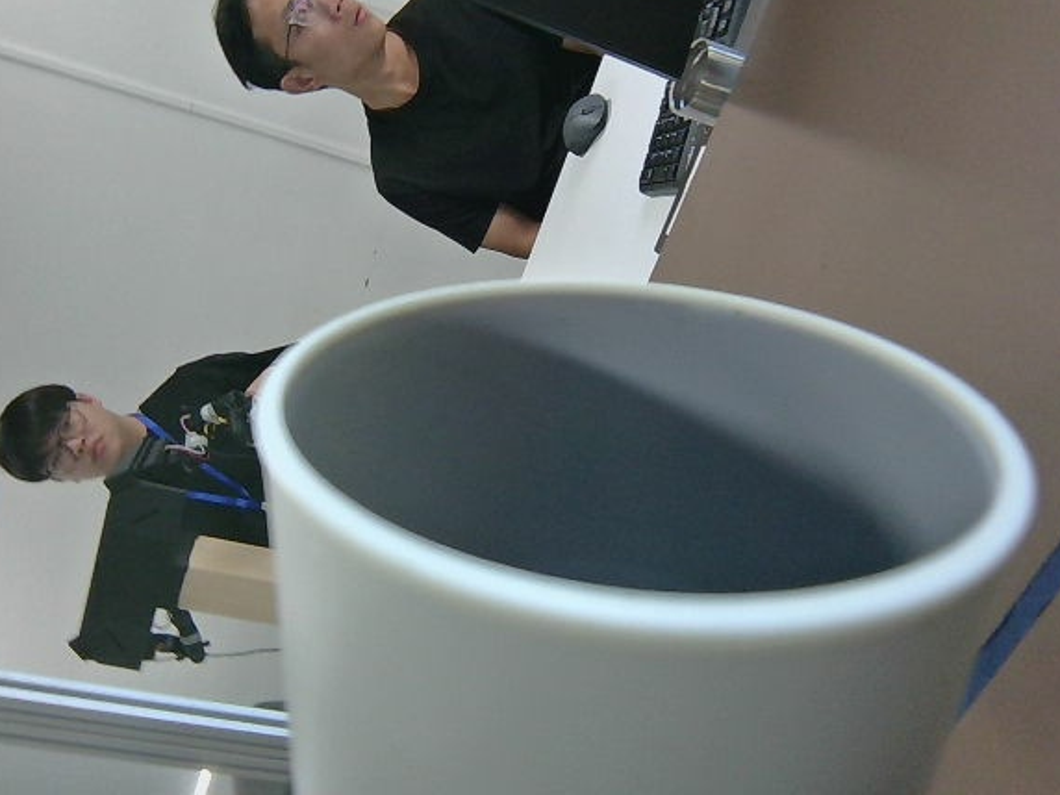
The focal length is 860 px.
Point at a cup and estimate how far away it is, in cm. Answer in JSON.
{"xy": [653, 540], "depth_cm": 14.5}
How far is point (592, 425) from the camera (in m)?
0.14
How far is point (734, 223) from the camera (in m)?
0.56
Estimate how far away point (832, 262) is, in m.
0.45
